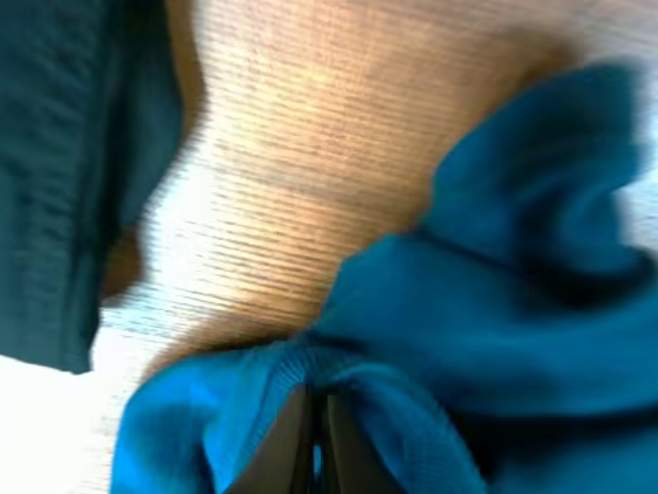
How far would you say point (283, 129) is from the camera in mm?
122

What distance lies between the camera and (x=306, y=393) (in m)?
0.086

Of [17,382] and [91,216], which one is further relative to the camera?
[17,382]

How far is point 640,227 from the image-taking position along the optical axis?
138mm

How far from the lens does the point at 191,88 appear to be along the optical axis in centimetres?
11.6

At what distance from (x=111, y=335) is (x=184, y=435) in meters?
0.045

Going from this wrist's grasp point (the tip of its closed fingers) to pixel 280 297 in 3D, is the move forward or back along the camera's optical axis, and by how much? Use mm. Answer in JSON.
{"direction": "forward", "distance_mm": 57}

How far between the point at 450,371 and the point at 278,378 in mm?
42

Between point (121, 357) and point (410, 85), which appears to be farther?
point (121, 357)

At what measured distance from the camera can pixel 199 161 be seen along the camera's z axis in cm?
12.7

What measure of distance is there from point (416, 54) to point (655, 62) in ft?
0.201

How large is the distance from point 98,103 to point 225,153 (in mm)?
38

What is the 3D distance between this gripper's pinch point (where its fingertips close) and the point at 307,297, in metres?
0.059

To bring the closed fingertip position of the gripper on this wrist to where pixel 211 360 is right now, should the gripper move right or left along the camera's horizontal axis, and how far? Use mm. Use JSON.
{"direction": "left", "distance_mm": 39}

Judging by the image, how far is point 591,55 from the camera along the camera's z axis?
0.369 ft

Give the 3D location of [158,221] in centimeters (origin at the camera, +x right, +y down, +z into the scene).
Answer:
(-5.3, -0.8, 13.7)

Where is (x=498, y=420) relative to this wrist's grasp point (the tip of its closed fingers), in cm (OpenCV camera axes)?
(4.6, 1.1, 1.9)

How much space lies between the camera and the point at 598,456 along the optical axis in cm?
11.0

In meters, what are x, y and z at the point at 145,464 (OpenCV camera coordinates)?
(-0.064, 0.076, 0.154)

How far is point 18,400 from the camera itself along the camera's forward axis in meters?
0.180

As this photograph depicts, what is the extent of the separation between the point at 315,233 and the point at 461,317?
5.3 cm

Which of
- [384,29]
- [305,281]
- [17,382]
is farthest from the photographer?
[17,382]

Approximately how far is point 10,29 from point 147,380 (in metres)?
0.121

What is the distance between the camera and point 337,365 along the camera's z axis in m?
0.101

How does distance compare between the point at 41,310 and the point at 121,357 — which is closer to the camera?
the point at 41,310

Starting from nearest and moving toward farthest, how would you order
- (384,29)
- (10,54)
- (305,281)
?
(10,54)
(384,29)
(305,281)

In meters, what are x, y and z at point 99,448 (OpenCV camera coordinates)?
(-0.103, 0.090, 0.196)
